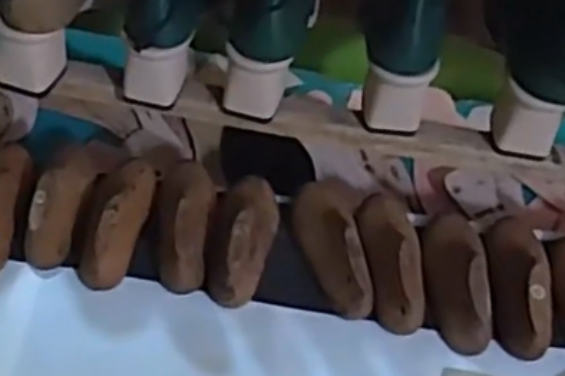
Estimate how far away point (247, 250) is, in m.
0.737
